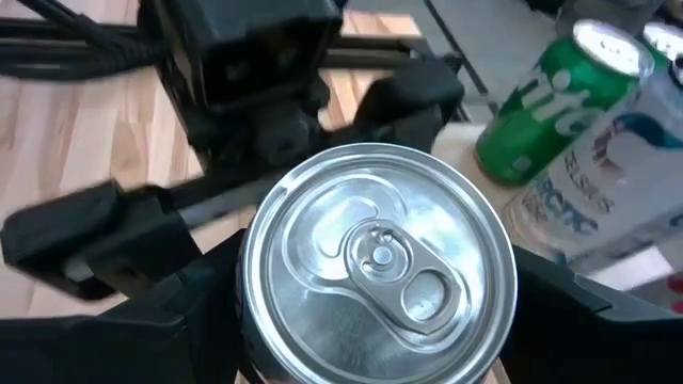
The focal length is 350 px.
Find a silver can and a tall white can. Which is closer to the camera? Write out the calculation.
Silver can: pixel (378, 268), depth ≈ 7.4 cm
Tall white can: pixel (599, 207), depth ≈ 17.1 cm
Compare the depths: 7.4 < 17.1
Answer: silver can
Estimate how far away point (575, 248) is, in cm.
19.4
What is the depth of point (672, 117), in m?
0.137
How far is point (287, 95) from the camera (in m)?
0.142
